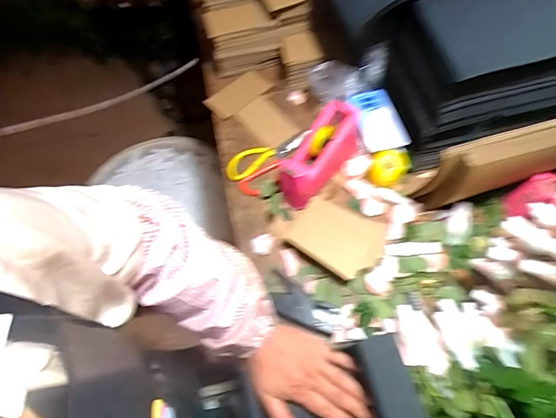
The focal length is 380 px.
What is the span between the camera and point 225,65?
2.901ft

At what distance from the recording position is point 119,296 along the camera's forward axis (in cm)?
39.7

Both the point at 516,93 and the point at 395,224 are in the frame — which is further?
the point at 395,224

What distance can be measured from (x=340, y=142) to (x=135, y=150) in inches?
35.05

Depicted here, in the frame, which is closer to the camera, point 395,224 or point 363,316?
point 363,316

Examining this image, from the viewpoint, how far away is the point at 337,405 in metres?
0.491

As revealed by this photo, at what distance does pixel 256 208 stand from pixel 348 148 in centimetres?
21.8

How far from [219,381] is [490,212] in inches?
22.64

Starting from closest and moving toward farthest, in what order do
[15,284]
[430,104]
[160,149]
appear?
[15,284] < [430,104] < [160,149]

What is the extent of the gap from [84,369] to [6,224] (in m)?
0.115

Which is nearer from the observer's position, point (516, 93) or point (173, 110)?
point (516, 93)

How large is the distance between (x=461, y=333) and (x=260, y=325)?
0.320 metres

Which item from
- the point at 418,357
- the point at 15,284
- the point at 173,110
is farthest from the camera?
the point at 173,110

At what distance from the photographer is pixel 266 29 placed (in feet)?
2.691

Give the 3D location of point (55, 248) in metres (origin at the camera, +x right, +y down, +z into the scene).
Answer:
(-0.168, 0.030, 0.287)

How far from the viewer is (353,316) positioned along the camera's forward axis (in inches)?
25.99

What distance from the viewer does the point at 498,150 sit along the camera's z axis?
0.559 meters

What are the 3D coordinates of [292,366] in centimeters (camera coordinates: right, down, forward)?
(1.8, 20.6, 49.6)

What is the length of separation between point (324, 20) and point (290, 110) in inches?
7.75

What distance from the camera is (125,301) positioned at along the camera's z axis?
0.405 metres

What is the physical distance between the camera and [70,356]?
267 mm

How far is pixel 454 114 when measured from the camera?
0.616m

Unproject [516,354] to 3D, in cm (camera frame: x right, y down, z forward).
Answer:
(34.2, 20.9, 54.6)
